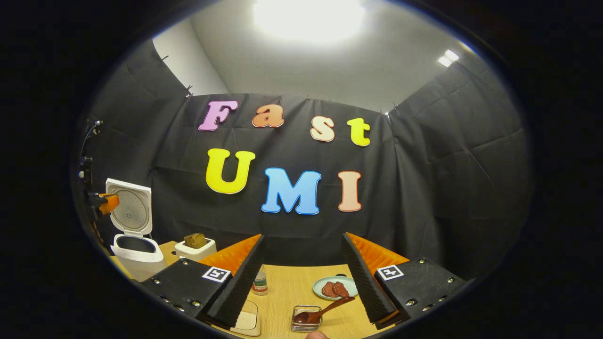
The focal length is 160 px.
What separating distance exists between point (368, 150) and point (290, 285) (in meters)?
1.09

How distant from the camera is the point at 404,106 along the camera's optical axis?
0.95 metres

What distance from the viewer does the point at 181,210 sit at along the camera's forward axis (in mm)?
734

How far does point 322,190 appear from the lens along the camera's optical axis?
0.92 metres

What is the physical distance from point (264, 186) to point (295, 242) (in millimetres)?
424

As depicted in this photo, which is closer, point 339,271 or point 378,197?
point 339,271

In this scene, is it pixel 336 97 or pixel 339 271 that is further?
pixel 336 97

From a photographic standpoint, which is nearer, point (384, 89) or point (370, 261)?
point (370, 261)

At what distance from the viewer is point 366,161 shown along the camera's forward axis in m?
1.03

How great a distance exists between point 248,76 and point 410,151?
2782 millimetres

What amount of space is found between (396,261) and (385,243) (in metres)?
0.93

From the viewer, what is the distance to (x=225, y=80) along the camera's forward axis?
2129 millimetres

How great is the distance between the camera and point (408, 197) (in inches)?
30.00

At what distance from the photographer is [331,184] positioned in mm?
940

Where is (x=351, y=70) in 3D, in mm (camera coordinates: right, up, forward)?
(730, 1747, 1697)

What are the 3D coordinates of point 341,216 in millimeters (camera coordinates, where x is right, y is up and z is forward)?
(238, -313, 882)

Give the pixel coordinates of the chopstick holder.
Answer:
(306,326)

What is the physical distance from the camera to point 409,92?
172.2 cm
